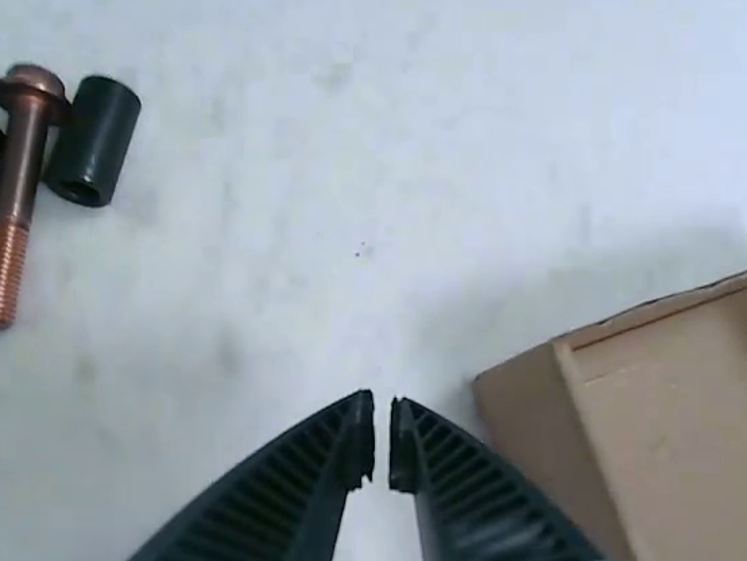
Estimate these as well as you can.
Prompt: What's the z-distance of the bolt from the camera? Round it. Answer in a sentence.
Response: The depth is 16 cm.

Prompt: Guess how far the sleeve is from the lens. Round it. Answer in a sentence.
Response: Its depth is about 17 cm.

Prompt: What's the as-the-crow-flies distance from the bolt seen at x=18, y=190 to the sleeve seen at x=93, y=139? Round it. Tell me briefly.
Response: roughly 2 cm

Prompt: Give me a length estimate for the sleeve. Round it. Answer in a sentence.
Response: I'd guess 4 cm.

